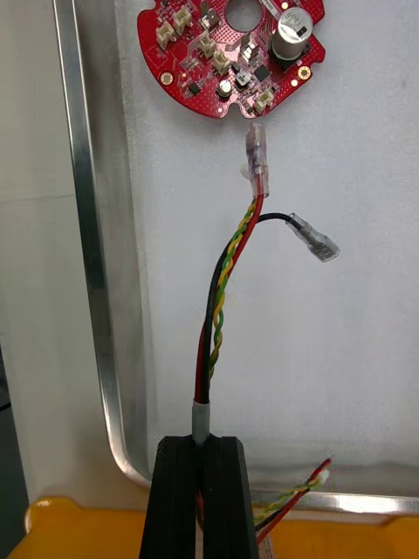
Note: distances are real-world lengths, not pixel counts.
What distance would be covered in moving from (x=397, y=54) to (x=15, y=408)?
0.32m

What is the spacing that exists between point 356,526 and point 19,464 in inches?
9.50

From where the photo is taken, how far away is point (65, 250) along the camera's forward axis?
0.22 meters

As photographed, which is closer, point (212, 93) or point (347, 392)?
point (212, 93)

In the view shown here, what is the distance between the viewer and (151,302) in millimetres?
210

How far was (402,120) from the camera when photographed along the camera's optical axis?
6.87 inches

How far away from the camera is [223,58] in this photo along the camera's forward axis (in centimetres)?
16.9

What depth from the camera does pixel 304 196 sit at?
0.615 feet

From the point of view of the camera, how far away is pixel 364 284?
7.47 inches

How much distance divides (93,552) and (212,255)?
7.79 inches

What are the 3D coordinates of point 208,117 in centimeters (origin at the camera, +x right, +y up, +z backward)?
(0.3, 8.9, -18.9)

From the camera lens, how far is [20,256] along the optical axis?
0.23 meters

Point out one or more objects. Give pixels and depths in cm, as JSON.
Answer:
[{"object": "round red circuit board", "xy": [231, 52], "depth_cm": 17.2}, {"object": "metal tray", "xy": [86, 262], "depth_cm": 18.5}]

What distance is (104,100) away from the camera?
184mm

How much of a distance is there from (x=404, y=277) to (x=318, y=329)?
54 mm

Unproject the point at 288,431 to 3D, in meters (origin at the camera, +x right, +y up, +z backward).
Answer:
(0.052, -0.092, -0.207)

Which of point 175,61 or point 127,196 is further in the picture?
point 127,196

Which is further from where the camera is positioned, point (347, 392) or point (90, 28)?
point (347, 392)
